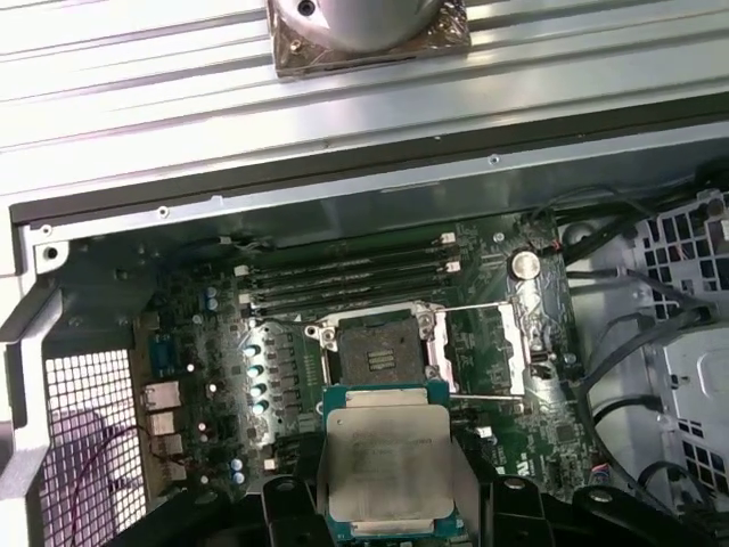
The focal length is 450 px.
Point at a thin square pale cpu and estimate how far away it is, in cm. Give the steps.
Position in the image: (388, 452)
Opposite edges: (387, 407), (391, 520)
Size in the image = sqrt((391 - 387)**2 + (520 - 407)**2) = 113 px
Real size ~ 3.7 cm
Depth = focal length * real size / size in the image = 450 * 3.7 / 113 = 14.7 cm
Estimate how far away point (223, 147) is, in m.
0.366
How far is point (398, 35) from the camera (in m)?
0.348
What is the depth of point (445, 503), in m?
0.152
